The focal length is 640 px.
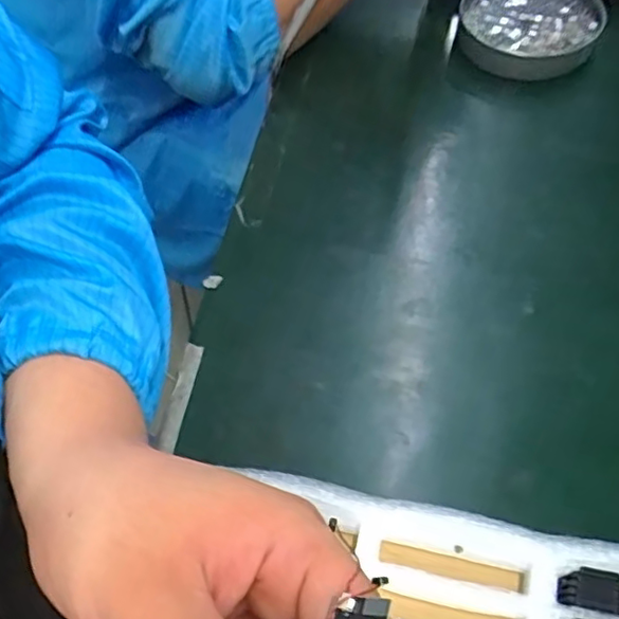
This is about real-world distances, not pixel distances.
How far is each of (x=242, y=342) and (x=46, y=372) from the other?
0.20 metres

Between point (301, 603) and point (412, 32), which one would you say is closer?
point (301, 603)

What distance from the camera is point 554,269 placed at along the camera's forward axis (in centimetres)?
46.9

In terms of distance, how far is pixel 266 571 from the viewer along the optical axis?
0.17 meters

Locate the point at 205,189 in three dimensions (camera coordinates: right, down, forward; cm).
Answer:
(-12.6, -13.7, 78.3)

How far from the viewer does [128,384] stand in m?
0.25

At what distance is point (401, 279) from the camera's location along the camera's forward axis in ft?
1.51

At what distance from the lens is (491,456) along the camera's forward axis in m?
0.38

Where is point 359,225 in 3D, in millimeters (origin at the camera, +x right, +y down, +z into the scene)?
(34, -57, 488)

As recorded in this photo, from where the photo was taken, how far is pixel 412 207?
1.659 ft

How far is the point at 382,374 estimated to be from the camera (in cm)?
41.3

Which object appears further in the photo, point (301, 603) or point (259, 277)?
point (259, 277)

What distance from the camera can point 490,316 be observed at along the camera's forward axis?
1.447 ft

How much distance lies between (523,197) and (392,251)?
111 millimetres

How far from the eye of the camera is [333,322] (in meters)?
0.44

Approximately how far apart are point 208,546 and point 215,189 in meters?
0.65

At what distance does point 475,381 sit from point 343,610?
275 millimetres

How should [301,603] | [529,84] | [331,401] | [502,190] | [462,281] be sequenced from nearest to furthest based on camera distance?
[301,603]
[331,401]
[462,281]
[502,190]
[529,84]

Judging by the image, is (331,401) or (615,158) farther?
(615,158)

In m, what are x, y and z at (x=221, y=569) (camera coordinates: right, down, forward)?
(-0.025, 0.074, 0.170)

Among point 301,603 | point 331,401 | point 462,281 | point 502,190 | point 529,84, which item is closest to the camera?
point 301,603

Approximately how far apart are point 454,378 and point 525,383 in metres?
0.04

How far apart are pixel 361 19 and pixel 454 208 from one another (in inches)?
10.00
